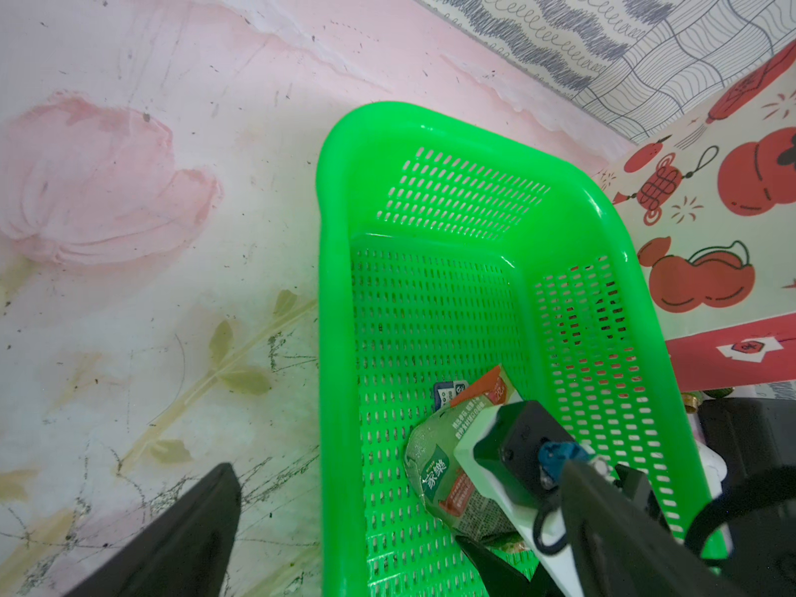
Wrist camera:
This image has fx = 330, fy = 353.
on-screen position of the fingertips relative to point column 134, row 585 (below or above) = above
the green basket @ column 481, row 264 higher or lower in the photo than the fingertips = higher
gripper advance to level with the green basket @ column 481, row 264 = 238 millimeters
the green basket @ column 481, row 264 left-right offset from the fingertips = right by 78 millimeters
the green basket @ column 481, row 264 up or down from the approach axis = down
